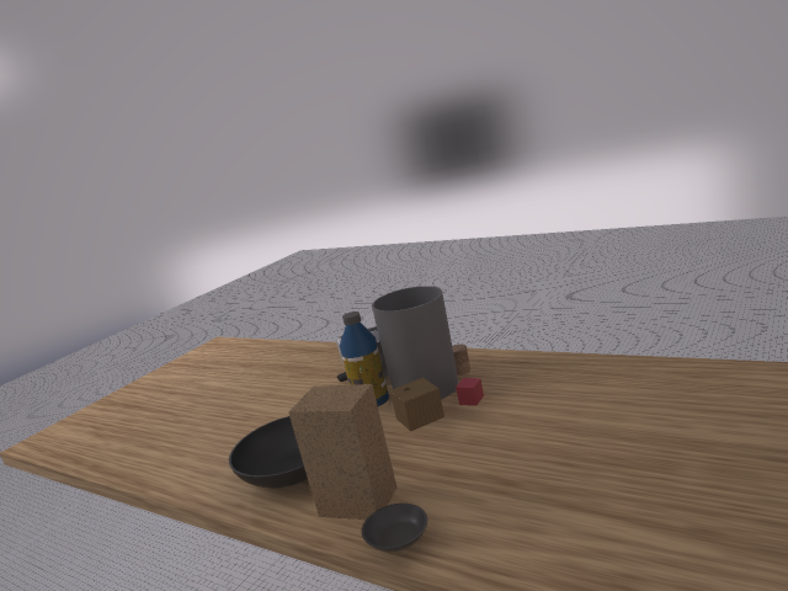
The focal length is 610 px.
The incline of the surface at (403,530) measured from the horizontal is 1 deg.
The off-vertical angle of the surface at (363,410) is 0 deg.
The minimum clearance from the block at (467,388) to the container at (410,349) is 0.027 m.
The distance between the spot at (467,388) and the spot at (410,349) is 0.111 m.
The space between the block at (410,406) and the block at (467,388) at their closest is 0.037 m.
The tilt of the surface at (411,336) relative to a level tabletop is 89 deg.
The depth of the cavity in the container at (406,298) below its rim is 0.168 m.
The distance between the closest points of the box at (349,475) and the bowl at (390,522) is 0.005 m.
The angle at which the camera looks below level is 16 deg.
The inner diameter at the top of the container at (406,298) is 0.116 m.
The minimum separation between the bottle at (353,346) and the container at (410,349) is 0.007 m.
